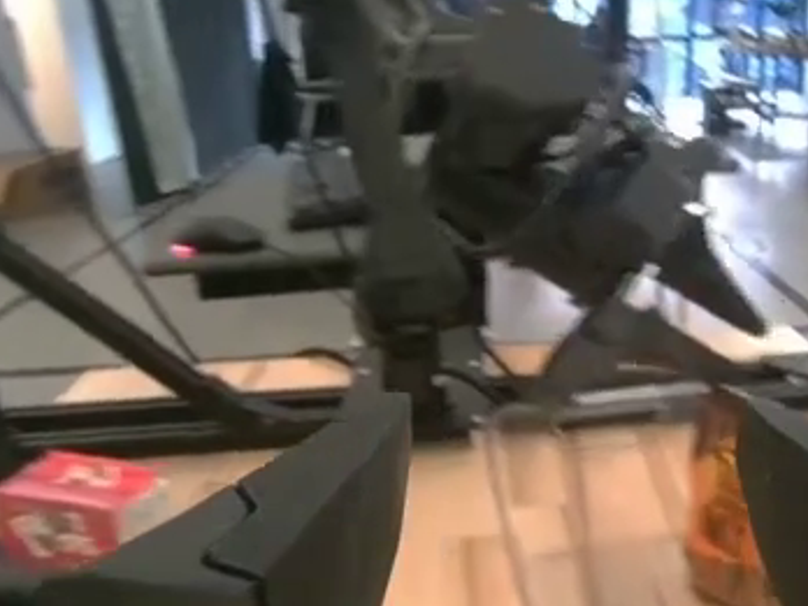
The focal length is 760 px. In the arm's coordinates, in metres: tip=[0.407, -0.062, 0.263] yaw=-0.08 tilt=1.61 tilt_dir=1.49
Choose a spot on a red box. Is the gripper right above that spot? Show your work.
Red box: pixel (77, 502)
Where the gripper would land: below the image
Gap right in the image ≈ -0.231 m
Gap up in the image ≈ 0.219 m
Image right, in the arm's axes = (cos(yaw), sin(yaw)) = (cos(-0.08), sin(-0.08)) = (0.997, -0.080)
Image up, in the arm's axes = (-sin(yaw), cos(yaw)) = (0.080, 0.997)
Move = gap right × image right + gap up × image up = -0.231 × (0.997, -0.080) + 0.219 × (0.080, 0.997) = (-0.213, 0.237) m
Goal = tip + move = (0.407, -0.062) + (-0.213, 0.237) = (0.194, 0.175) m
Length of the move = √((-0.213)² + 0.237²) = 0.319 m
Lined up (within 0.02 m)? 0.319 ≥ 0.02, so no
